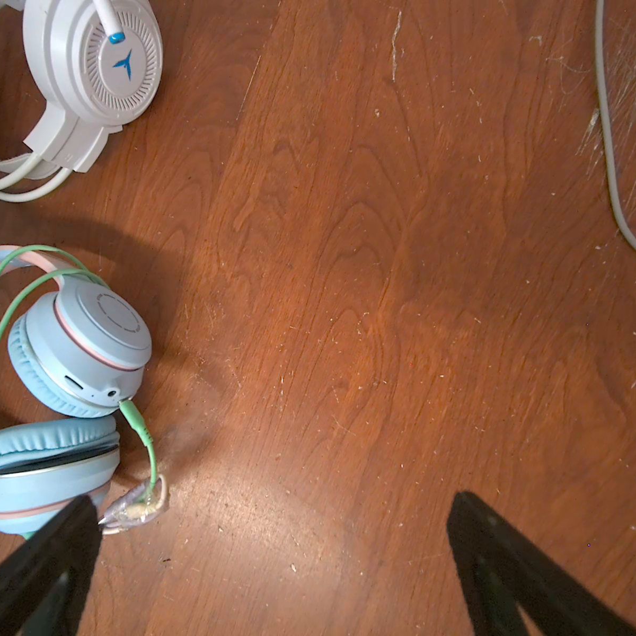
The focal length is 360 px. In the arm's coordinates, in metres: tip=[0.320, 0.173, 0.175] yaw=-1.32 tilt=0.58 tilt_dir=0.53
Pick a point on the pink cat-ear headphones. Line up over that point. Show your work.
Pink cat-ear headphones: pixel (79, 343)
Going straight down, the gripper lands at: (310, 406)
Offset right in the image ≈ -0.131 m
Offset up in the image ≈ 0.043 m
Image right, in the arm's axes = (cos(yaw), sin(yaw)) = (cos(-1.32), sin(-1.32)) = (0.248, -0.969)
Image up, in the arm's axes = (-sin(yaw), cos(yaw)) = (0.969, 0.248)
Move = offset right · image right + offset up · image up = -0.131 · (0.248, -0.969) + 0.043 · (0.969, 0.248) = (0.009, 0.138) m
Target = tip + move = (0.320, 0.173) + (0.009, 0.138) = (0.329, 0.311) m
Distance to move = √(0.009² + 0.138²) = 0.138 m
Lined up before the move (within 0.02 m)? 0.138 ≥ 0.02, so no
